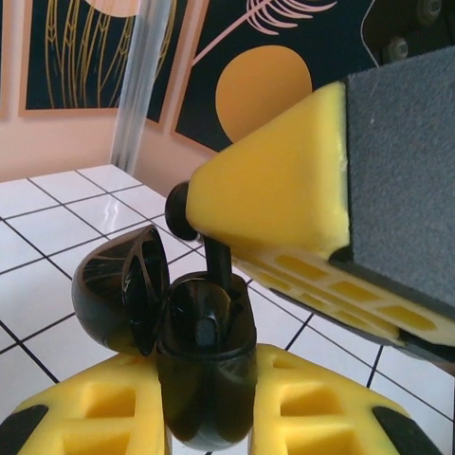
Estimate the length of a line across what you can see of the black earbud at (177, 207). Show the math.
True size ≈ 1.3 cm
Endpoints: (174, 188), (184, 240)
Size in pixels = √((184 − 174)² + (240 − 188)²) = 53 px
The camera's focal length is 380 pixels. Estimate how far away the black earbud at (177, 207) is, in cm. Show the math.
Distance = focal length × true size / size in pixels = 380 × 1.3 / 53 = 9.3 cm
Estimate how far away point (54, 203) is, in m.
0.595
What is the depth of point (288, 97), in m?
0.613
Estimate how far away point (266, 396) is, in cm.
6.5
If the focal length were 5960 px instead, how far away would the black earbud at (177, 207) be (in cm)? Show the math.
Distance = focal length × true size / size in pixels = 5960 × 1.3 / 53 = 146.2 cm
